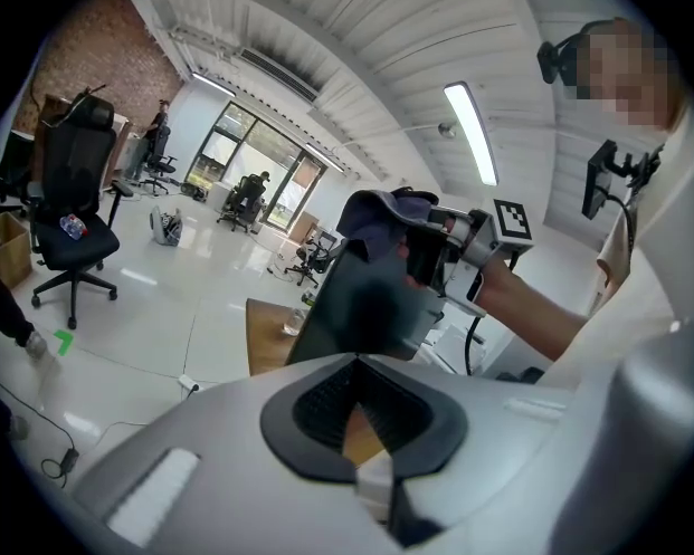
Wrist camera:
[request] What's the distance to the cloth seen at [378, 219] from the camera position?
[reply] 18.9 centimeters.
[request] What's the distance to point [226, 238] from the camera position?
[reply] 256.9 centimeters.
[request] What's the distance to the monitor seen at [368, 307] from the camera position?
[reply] 30.9 centimeters.
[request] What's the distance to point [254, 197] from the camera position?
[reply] 297.5 centimeters.
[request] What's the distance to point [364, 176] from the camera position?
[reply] 457.2 centimeters.
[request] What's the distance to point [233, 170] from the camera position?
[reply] 369.6 centimeters.
